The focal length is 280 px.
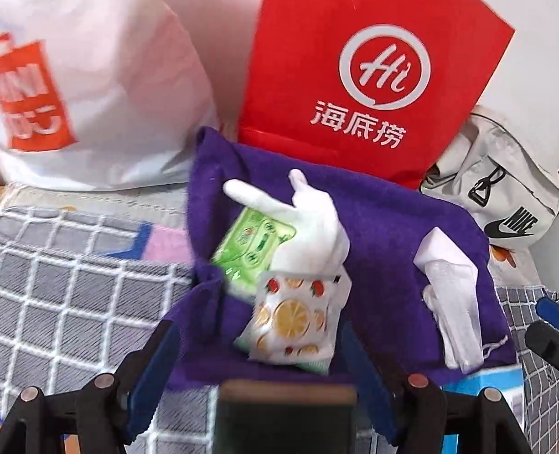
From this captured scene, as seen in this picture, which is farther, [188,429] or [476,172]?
[476,172]

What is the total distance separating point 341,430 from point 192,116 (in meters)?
0.252

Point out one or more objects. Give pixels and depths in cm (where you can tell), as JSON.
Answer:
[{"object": "purple towel", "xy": [380, 228], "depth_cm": 29.9}, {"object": "grey Nike bag", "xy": [507, 200]}, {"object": "red bag", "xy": [361, 50], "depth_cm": 19.3}, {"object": "checked bed cover", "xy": [51, 282], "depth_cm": 17.0}]

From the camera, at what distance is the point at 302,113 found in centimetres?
24.9

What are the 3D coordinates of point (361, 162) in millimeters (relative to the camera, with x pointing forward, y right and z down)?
(290, 89, -70)

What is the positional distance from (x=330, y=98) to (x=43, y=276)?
0.965ft

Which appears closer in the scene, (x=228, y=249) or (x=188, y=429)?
(x=188, y=429)

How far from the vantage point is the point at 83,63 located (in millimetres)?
111

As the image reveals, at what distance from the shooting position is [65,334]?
15.4 cm

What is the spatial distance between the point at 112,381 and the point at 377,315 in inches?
8.76

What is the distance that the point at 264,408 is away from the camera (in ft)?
0.389

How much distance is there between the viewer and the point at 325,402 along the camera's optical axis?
0.127 m

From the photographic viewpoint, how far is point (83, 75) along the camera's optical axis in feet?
0.387

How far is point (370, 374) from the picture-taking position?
3.17 inches

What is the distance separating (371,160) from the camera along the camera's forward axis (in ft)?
0.942

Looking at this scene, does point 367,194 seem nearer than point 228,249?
No

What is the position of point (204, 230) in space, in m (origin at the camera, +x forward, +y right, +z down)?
(0.200, -0.054, 0.002)

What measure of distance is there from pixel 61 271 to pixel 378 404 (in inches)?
9.38
